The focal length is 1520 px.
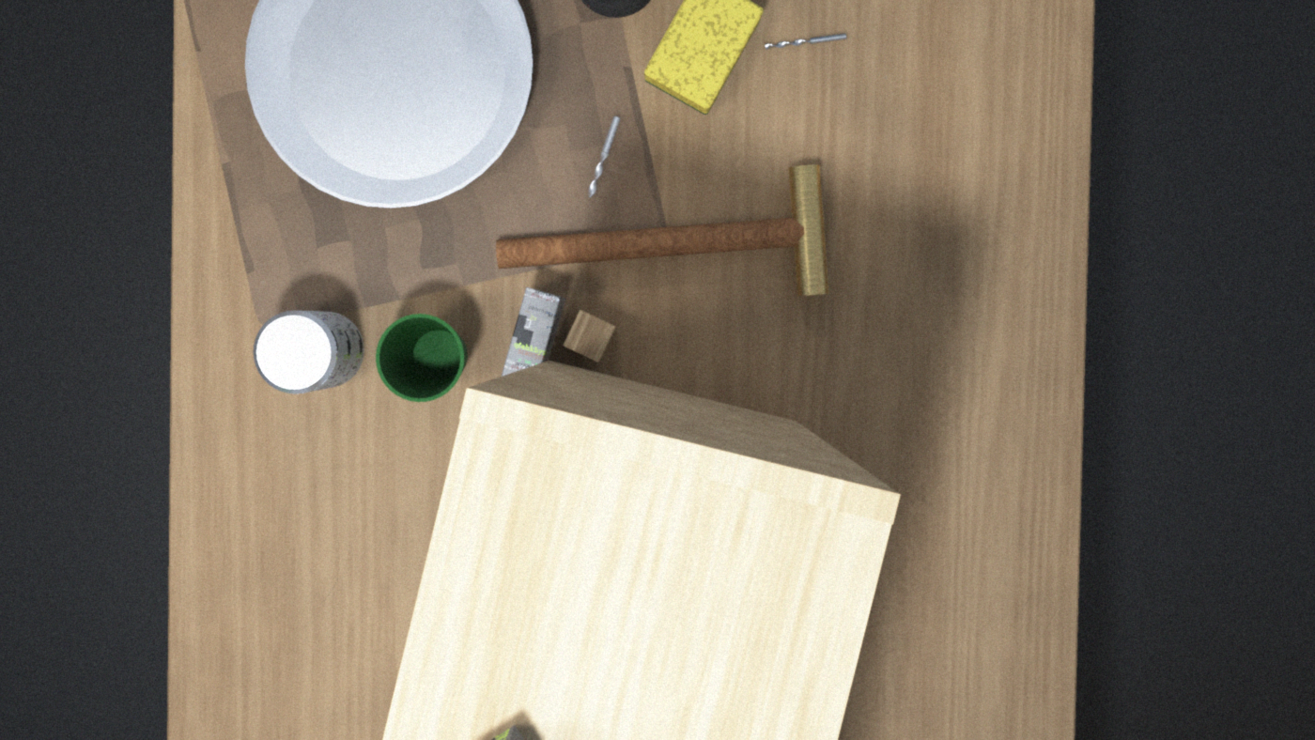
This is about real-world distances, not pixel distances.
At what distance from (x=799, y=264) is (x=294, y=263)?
1.432 feet

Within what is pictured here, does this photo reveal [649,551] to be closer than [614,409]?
Yes

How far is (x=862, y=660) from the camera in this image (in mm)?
1329

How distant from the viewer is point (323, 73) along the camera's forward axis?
130.9 centimetres

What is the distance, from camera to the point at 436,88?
131.0cm

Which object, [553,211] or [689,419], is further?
[553,211]

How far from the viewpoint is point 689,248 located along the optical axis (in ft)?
4.25

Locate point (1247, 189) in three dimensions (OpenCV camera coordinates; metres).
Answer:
(0.764, -0.234, 1.969)

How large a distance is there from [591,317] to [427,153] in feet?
0.67

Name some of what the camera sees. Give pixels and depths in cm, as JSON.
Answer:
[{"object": "hammer", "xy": [697, 238], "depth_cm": 129.2}, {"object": "box", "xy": [533, 331], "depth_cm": 124.7}]

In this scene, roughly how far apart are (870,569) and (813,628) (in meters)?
0.04

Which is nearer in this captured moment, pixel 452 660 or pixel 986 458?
pixel 452 660

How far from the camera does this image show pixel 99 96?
1.97 meters

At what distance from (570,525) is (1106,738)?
1446 mm

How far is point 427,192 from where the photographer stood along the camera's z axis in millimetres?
1281

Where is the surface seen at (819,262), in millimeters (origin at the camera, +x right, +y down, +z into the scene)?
(138, -91, 1293)

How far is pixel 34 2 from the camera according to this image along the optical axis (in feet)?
6.43

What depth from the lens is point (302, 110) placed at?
4.298ft
